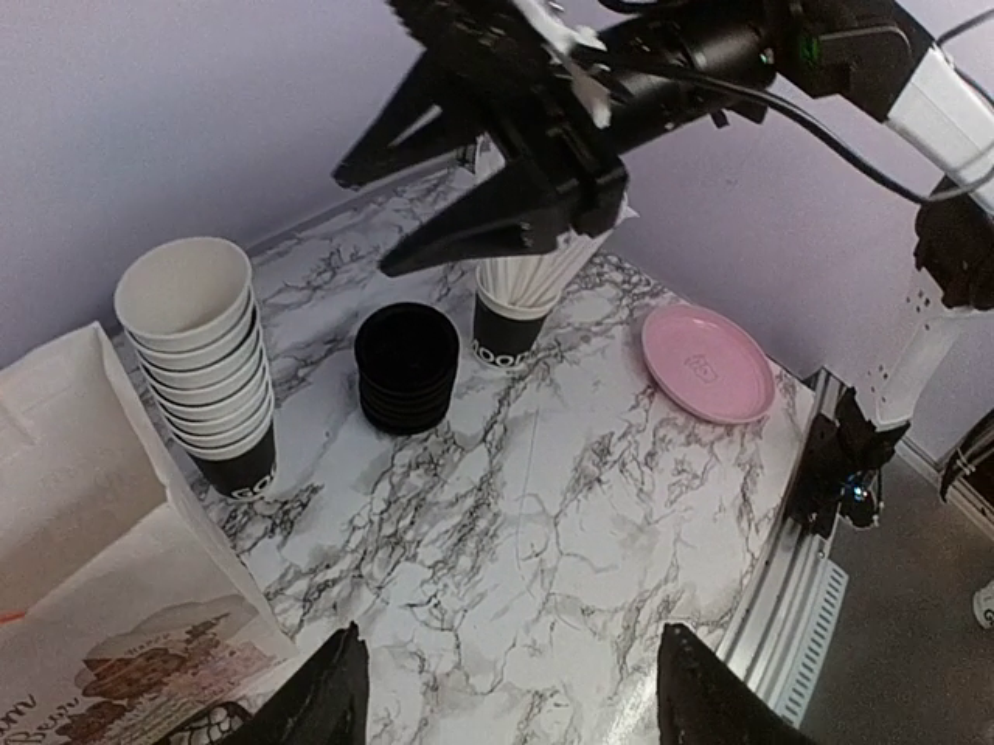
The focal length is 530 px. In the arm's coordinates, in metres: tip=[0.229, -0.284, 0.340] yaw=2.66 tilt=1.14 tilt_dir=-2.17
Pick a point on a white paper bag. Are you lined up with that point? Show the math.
White paper bag: pixel (146, 624)
Spot straight below the gripper: (415, 724)
Offset right in the image ≈ -0.136 m
Offset up in the image ≈ 0.016 m
Image right, in the arm's axes = (cos(yaw), sin(yaw)) = (cos(2.66), sin(2.66)) = (-0.886, 0.463)
Image up, in the arm's axes = (-sin(yaw), cos(yaw)) = (-0.463, -0.886)
Move = offset right * image right + offset up * image up = -0.136 * (-0.886, 0.463) + 0.016 * (-0.463, -0.886) = (0.113, -0.077) m
New position = tip + move = (0.229, -0.284) + (0.113, -0.077) = (0.342, -0.361) m
Length of the move = sqrt(0.113^2 + (-0.077)^2) = 0.137 m
Lined up (within 0.02 m)? 0.137 >= 0.02, so no
